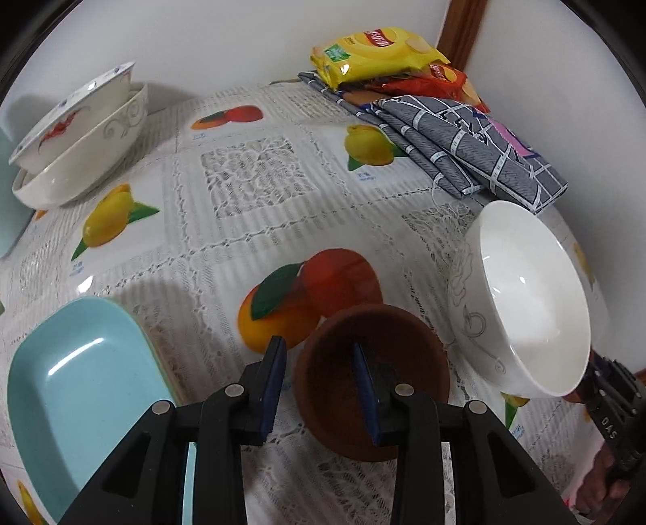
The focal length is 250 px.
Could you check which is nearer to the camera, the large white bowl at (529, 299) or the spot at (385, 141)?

large white bowl at (529, 299)

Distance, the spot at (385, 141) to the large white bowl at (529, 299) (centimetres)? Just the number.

20.2

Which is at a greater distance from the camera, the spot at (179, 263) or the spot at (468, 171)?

spot at (468, 171)

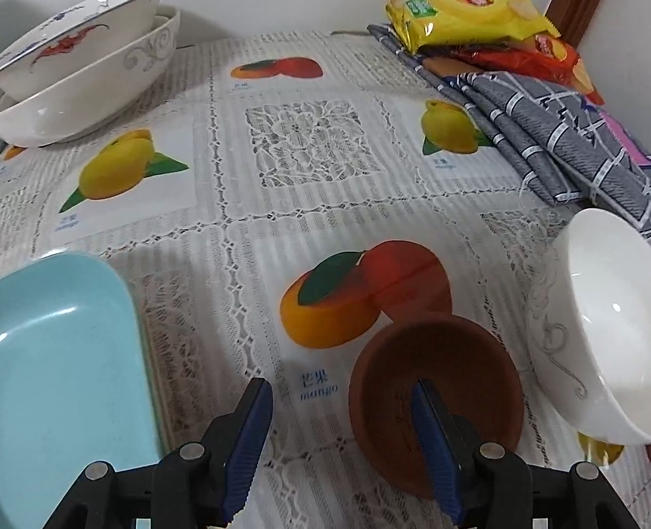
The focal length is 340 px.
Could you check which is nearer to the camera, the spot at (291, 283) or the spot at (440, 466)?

spot at (440, 466)

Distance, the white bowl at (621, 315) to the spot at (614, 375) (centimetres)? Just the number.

3.9

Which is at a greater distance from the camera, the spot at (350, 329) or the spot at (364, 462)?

spot at (350, 329)

